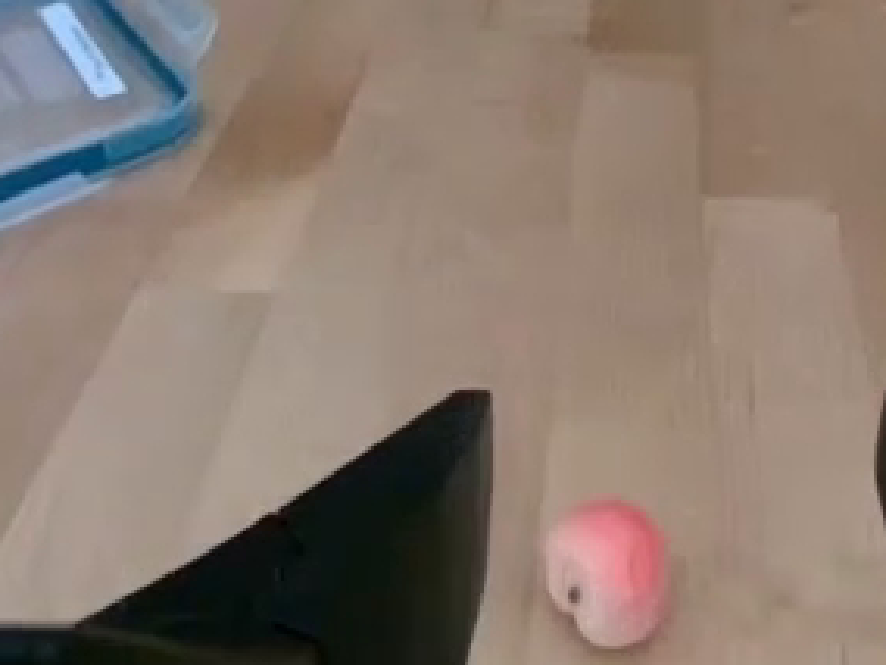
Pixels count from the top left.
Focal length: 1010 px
Side to side, the width of the small pink fruit @ column 603, row 547 is about 1 inch.
The small pink fruit @ column 603, row 547 lies at roughly 9 inches from the camera.
